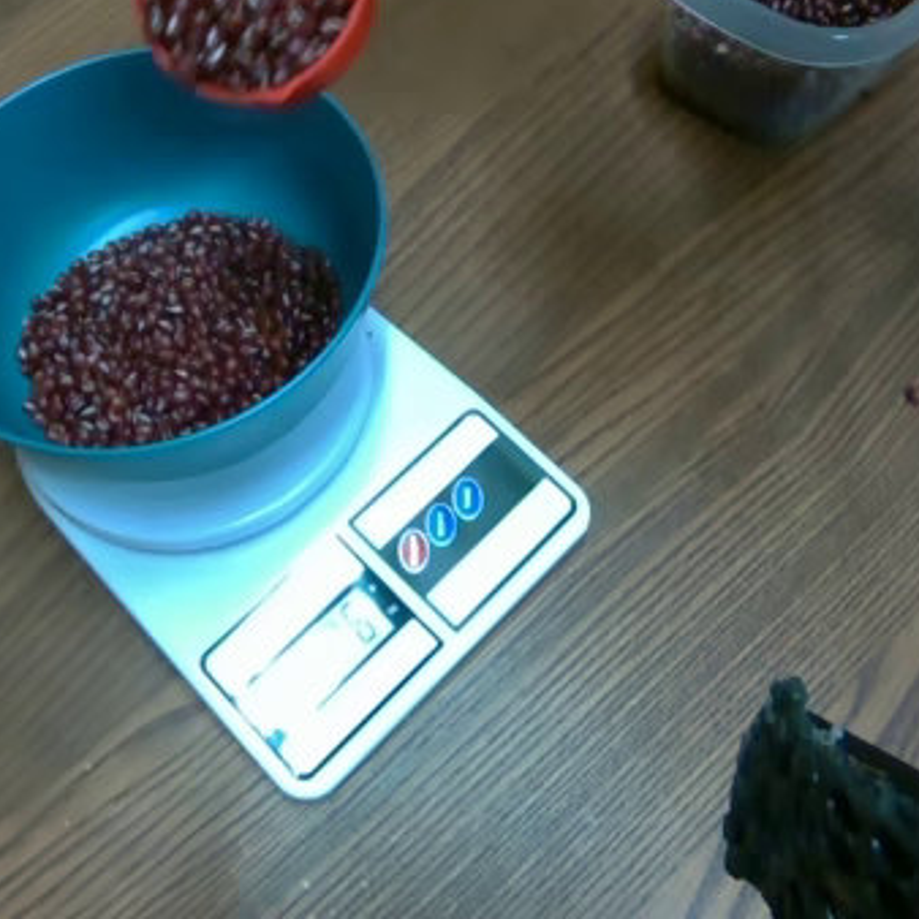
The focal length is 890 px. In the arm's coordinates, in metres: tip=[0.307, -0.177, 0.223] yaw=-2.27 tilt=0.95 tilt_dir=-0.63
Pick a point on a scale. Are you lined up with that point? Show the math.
Scale: pixel (316, 569)
Going straight down, the gripper lands at: (389, 850)
Error right in the picture ~ -0.024 m
Error up in the picture ~ 0.092 m
Picture right, in the arm's axes = (cos(yaw), sin(yaw)) = (cos(-2.27), sin(-2.27)) = (-0.644, -0.765)
Picture up, in the arm's axes = (-sin(yaw), cos(yaw)) = (0.765, -0.644)
Move = error right * picture right + error up * picture up = -0.024 * (-0.644, -0.765) + 0.092 * (0.765, -0.644) = (0.086, -0.041) m
Goal = tip + move = (0.307, -0.177) + (0.086, -0.041) = (0.393, -0.218) m
Length of the move = sqrt(0.086**2 + (-0.041)**2) = 0.095 m
Lined up (within 0.02 m)? 0.095 >= 0.02, so no
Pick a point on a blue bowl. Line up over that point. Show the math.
Blue bowl: pixel (99, 153)
Going straight down, the gripper lands at: (389, 850)
Error right in the picture ~ -0.108 m
Error up in the picture ~ 0.249 m
Picture right, in the arm's axes = (cos(yaw), sin(yaw)) = (cos(-2.27), sin(-2.27)) = (-0.644, -0.765)
Picture up, in the arm's axes = (-sin(yaw), cos(yaw)) = (0.765, -0.644)
Move = error right * picture right + error up * picture up = -0.108 * (-0.644, -0.765) + 0.249 * (0.765, -0.644) = (0.260, -0.078) m
Goal = tip + move = (0.307, -0.177) + (0.260, -0.078) = (0.567, -0.255) m
Length of the move = sqrt(0.260**2 + (-0.078)**2) = 0.271 m
Lined up before the move (within 0.02 m)? 0.271 >= 0.02, so no
